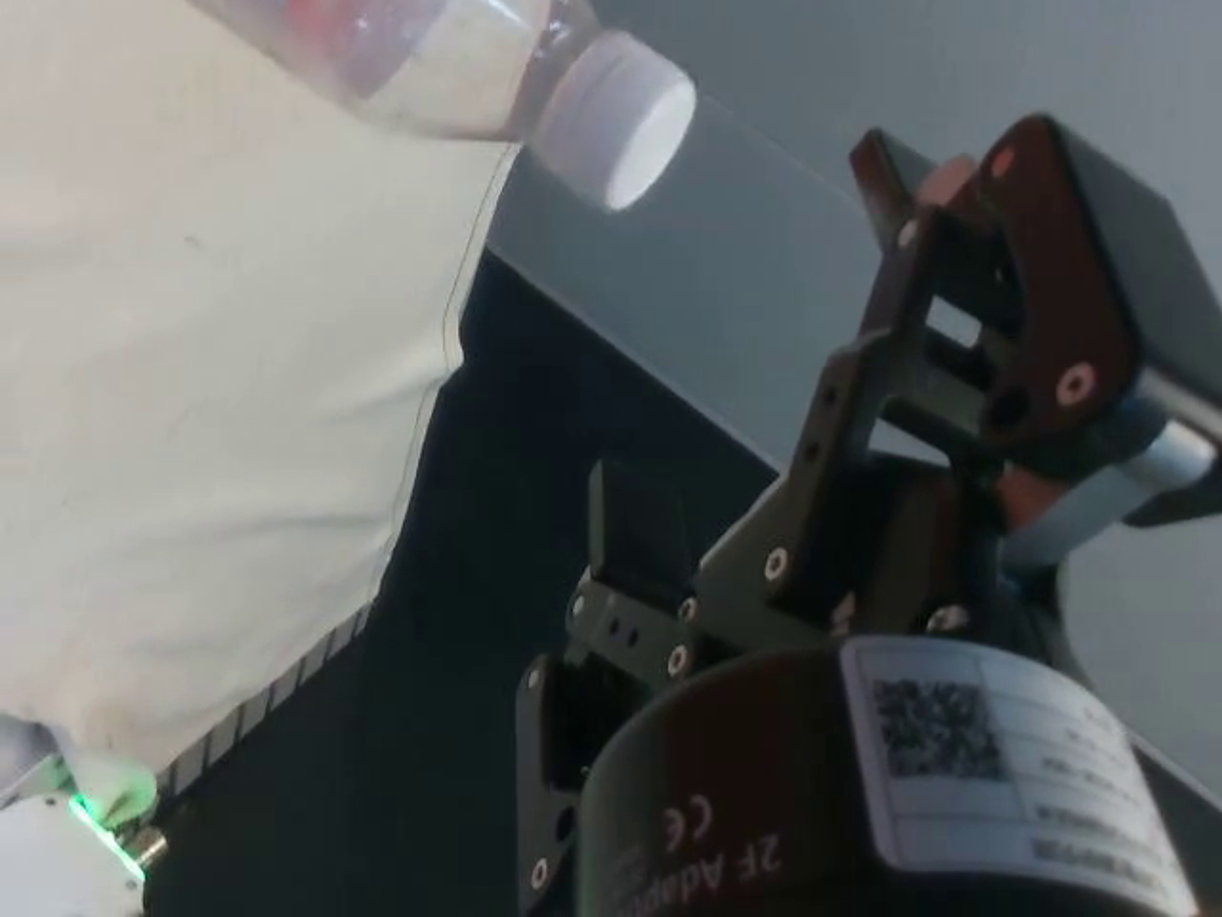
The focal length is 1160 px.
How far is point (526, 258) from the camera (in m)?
1.511
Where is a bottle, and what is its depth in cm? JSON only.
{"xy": [510, 71], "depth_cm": 23.2}
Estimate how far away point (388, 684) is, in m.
1.206
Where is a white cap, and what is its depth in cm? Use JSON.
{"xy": [617, 115], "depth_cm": 22.8}
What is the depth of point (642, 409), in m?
1.436
